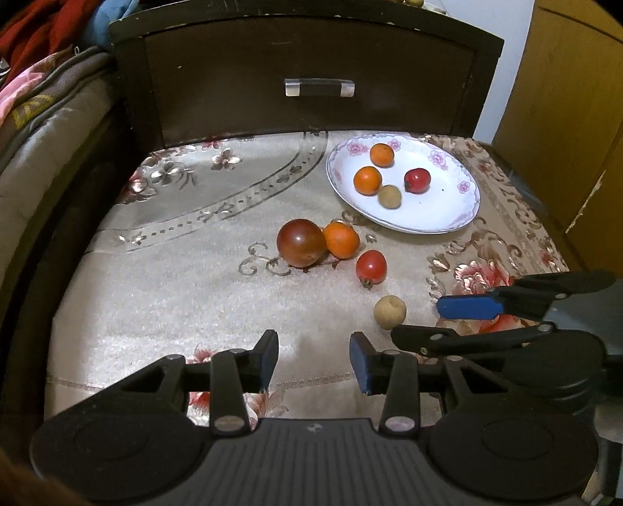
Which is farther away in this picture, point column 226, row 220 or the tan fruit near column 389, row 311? Point column 226, row 220.
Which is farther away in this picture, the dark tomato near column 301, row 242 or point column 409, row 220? Point column 409, row 220.
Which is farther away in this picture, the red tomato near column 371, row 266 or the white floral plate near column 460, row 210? The white floral plate.
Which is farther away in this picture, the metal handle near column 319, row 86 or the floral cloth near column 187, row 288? The metal handle.
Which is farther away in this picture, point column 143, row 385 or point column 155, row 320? Point column 155, row 320.
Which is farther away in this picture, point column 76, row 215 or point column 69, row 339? Point column 76, row 215.
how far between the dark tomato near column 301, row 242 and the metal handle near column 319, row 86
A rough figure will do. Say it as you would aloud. Nine inches.
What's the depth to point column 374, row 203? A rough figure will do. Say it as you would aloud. Twelve inches.
